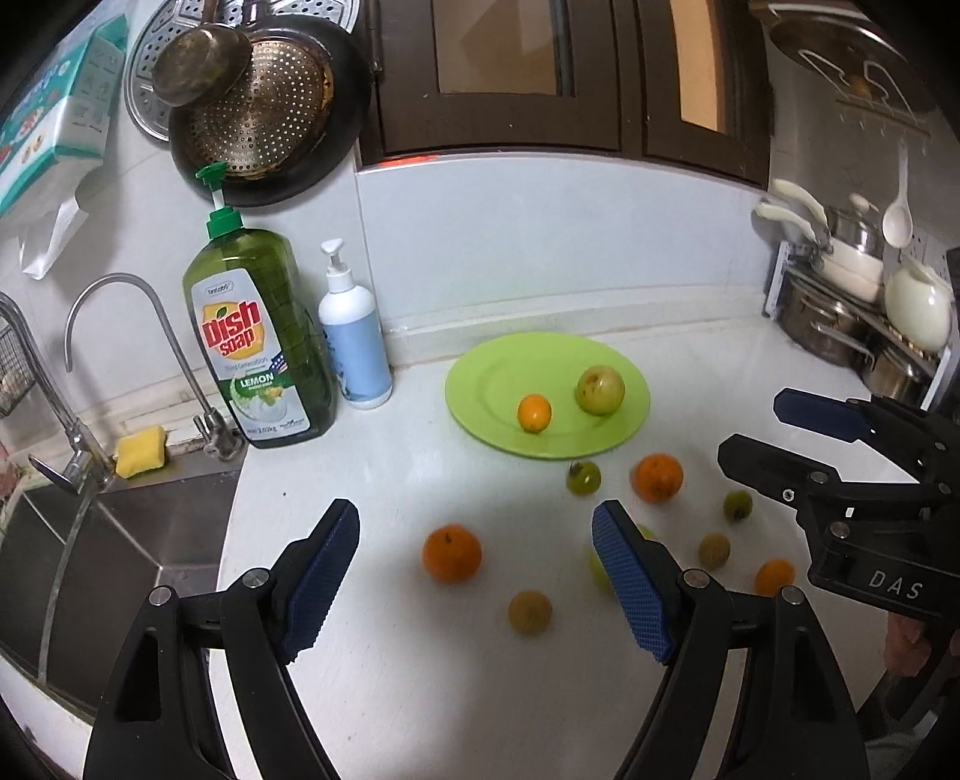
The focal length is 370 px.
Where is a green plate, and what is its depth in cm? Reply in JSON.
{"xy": [488, 383], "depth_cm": 41.5}
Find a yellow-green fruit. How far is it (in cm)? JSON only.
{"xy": [714, 545], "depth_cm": 21.7}
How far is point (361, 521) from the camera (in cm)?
28.7
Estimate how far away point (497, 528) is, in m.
0.28
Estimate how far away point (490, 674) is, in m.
0.19
